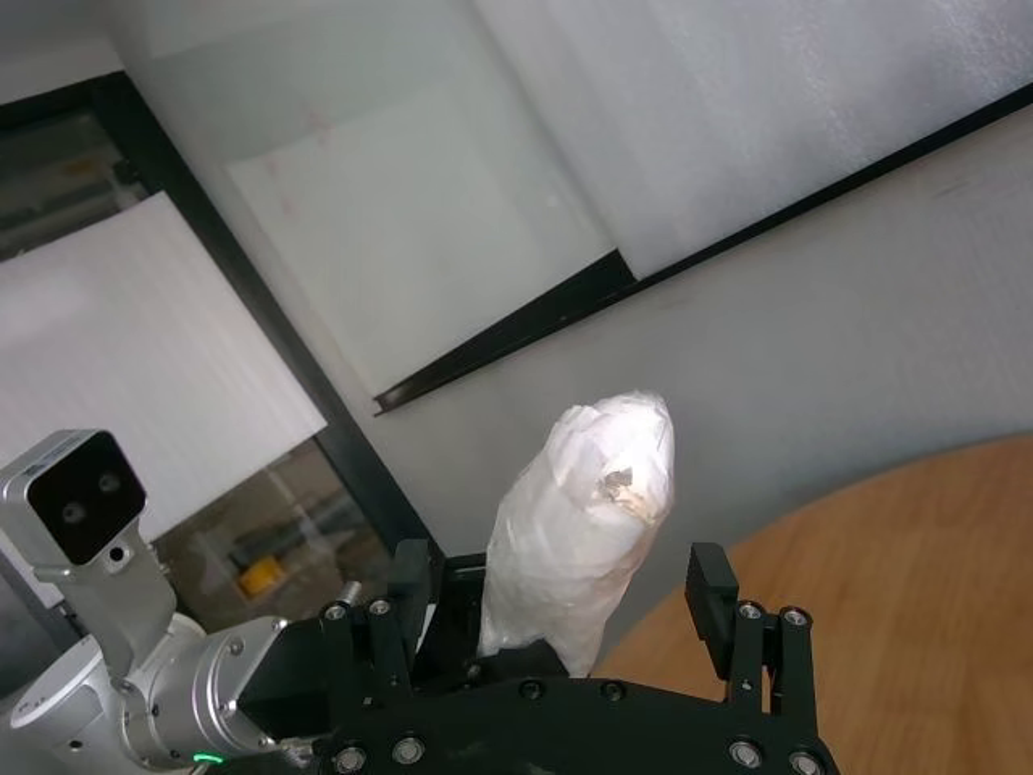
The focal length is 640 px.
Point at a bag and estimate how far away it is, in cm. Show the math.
Location: (581, 535)
Edge pixels: (508, 494), (643, 562)
Apparent size = sqrt((643 - 508)^2 + (562 - 494)^2) = 151 px
Real size ≈ 4.4 cm
Depth = focal length * real size / apparent size = 640 * 4.4 / 151 = 18.6 cm
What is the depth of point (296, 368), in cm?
214.2
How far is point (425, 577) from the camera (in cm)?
15.8
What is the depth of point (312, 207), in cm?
146.3
